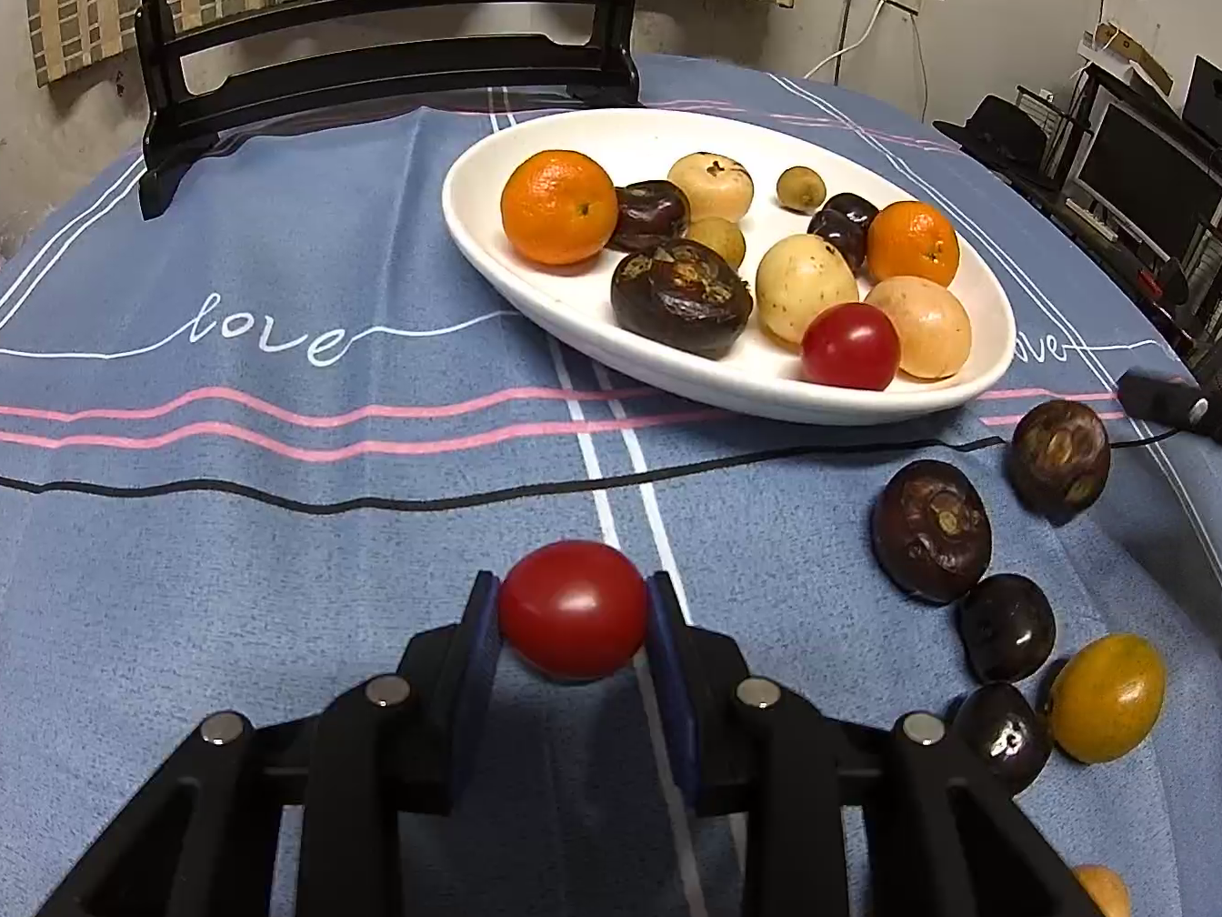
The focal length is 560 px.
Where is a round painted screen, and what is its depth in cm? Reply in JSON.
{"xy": [389, 76], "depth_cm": 32.5}
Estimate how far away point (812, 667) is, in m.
0.12
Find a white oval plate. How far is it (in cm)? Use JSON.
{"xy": [535, 295], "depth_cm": 15.1}
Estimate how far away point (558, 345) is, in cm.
18.8
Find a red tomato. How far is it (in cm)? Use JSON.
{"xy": [573, 609], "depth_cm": 10.7}
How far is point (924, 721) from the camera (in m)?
0.06
